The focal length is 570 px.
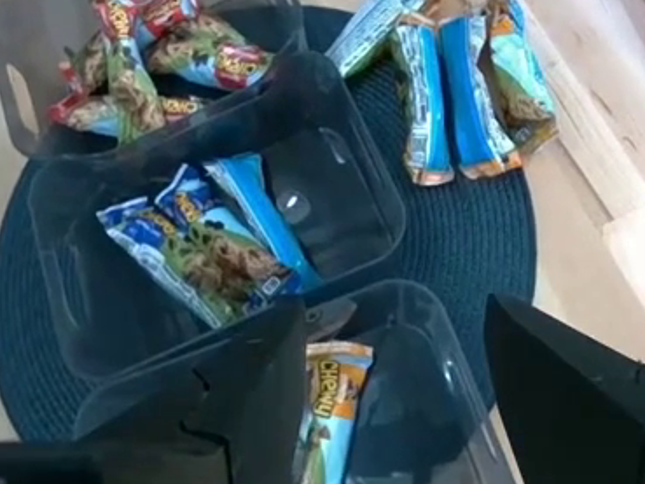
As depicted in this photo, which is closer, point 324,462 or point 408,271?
point 324,462

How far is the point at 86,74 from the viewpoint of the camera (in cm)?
42.9

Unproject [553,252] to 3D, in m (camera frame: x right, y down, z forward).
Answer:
(0.147, 0.007, 0.355)

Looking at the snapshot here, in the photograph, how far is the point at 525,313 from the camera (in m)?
0.094

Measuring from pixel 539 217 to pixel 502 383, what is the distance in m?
0.291

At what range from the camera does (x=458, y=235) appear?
36.8 cm

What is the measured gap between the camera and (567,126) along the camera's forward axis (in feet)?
1.236

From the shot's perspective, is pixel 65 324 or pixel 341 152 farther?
pixel 341 152

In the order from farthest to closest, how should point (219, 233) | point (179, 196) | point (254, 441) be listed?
point (179, 196) → point (219, 233) → point (254, 441)

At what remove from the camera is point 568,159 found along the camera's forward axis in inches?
14.57

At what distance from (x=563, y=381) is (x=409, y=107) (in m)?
0.321

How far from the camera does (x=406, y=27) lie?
39.3 cm

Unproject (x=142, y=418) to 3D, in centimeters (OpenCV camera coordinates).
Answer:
(-1.9, 1.9, 6.3)

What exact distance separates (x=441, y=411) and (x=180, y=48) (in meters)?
0.302

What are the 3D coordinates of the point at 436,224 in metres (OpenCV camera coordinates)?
(0.075, -0.012, 0.372)

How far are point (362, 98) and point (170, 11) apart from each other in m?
0.151

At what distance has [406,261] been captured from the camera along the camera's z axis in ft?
1.205

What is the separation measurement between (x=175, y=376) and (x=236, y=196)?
0.402 feet

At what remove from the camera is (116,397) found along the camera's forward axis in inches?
11.75

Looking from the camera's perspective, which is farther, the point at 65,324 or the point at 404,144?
the point at 404,144

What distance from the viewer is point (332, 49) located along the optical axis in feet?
1.326

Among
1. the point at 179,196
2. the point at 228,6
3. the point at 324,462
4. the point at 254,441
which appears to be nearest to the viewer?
the point at 254,441

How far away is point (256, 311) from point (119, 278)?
0.334ft
